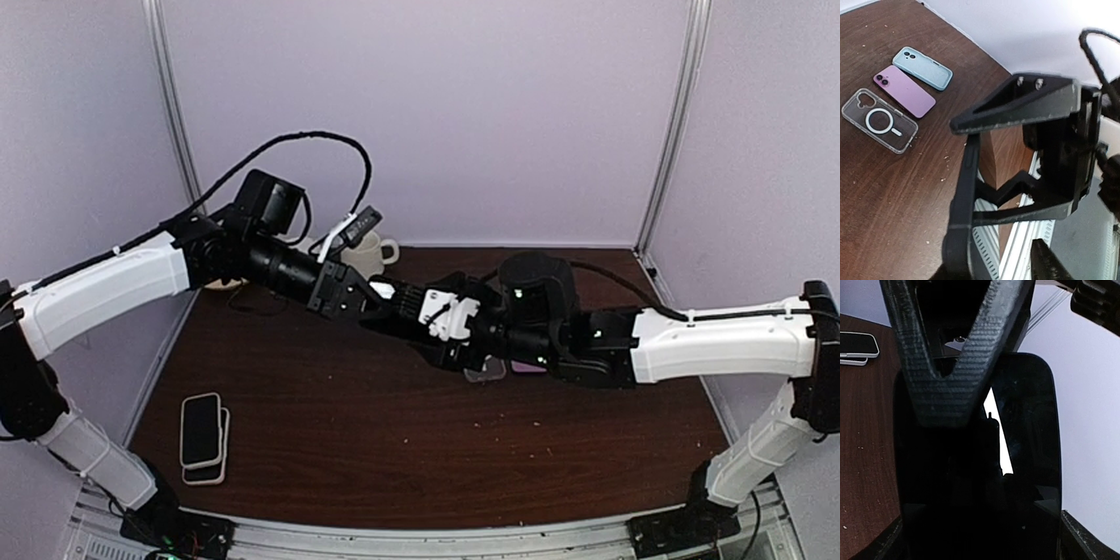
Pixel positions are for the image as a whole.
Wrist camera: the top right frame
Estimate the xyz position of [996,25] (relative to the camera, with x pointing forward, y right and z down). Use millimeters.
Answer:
(621, 49, -410)

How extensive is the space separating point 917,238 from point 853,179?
0.148m

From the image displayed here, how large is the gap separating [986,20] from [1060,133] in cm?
63.7

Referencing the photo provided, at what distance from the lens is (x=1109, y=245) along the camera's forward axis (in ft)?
1.844

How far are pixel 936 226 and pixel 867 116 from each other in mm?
245

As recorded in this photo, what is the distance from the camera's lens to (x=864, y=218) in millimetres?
266

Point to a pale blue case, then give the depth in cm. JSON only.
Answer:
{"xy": [922, 68], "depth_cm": 45.9}

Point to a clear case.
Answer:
(879,120)

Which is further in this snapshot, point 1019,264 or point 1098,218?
point 1098,218

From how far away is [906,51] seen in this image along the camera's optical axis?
0.457 m

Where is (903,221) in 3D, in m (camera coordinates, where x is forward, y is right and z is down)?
(0.298, -0.133, 0.135)

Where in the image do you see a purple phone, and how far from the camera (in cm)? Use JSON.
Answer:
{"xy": [905, 91], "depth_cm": 40.3}

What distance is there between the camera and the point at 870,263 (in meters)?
0.236

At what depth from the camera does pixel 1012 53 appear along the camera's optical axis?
0.671 metres

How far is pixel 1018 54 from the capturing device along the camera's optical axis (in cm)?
66.8

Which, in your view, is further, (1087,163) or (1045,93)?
(1087,163)

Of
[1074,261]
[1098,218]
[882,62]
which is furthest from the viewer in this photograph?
[1098,218]

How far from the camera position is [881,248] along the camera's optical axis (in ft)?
0.844

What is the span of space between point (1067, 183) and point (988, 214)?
67mm

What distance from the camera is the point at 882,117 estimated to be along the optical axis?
1.176 feet
